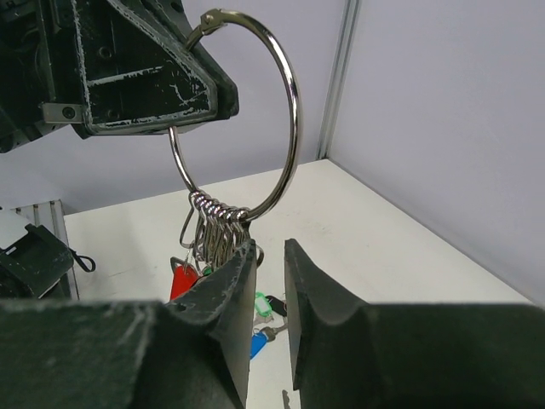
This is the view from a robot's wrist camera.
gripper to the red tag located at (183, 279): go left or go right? left
